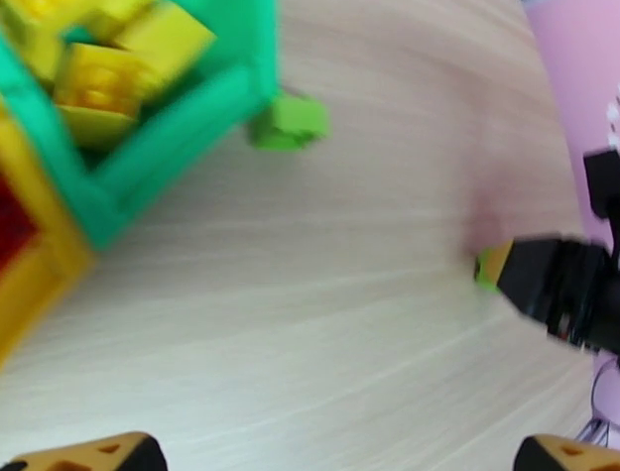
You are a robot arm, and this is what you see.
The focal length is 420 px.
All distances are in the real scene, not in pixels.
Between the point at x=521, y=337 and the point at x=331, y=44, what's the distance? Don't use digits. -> Thirty centimetres.
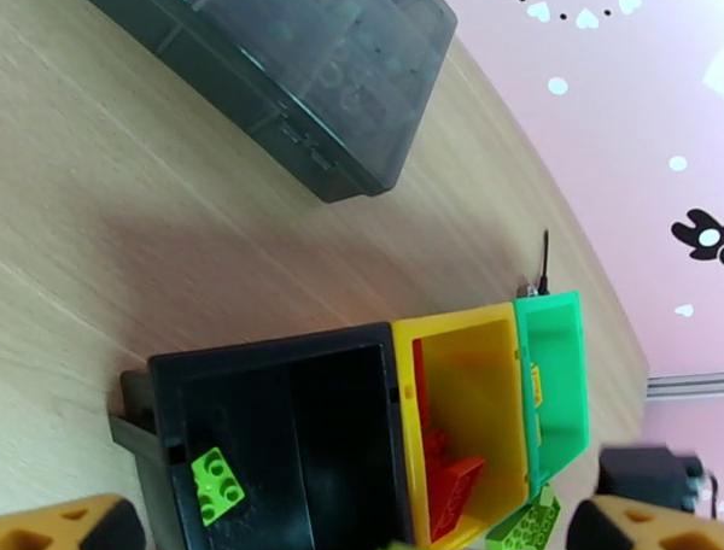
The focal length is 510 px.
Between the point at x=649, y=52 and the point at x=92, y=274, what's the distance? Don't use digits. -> Fifty-one centimetres.
